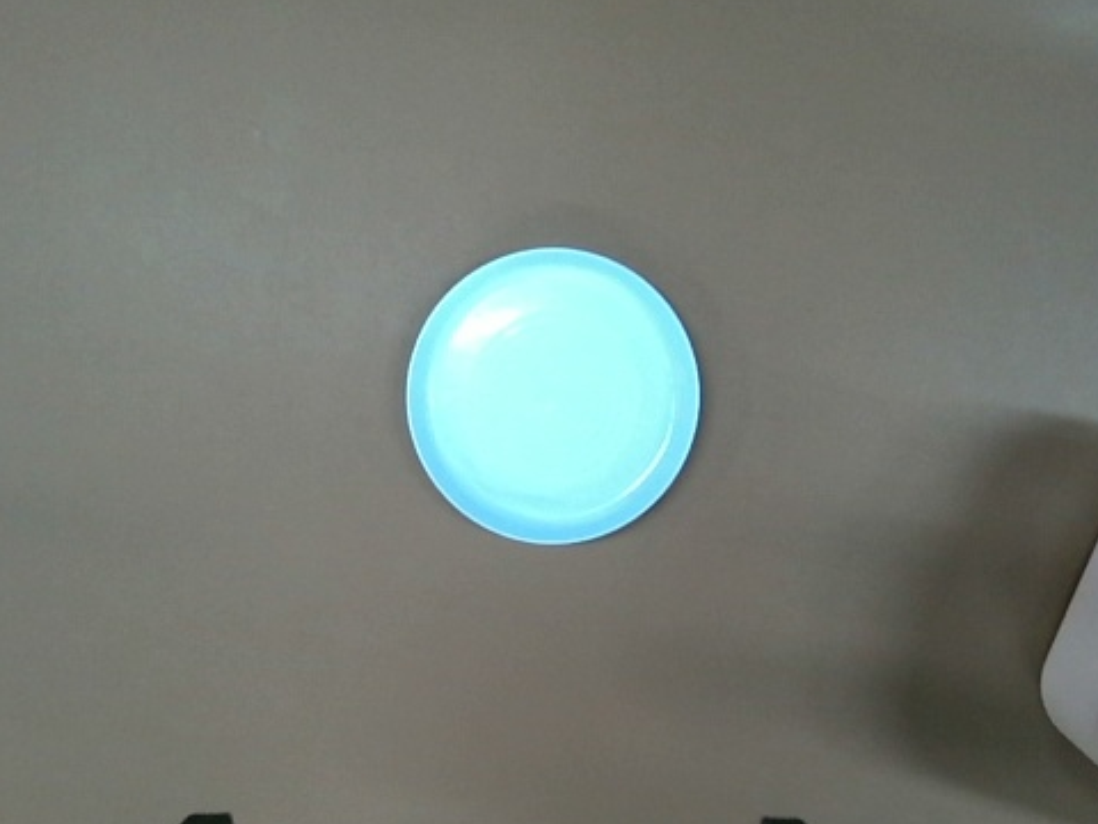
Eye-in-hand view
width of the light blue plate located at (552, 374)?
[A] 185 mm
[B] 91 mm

[A] 185 mm

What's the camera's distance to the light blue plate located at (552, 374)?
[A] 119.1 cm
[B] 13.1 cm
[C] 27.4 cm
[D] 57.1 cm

[D] 57.1 cm

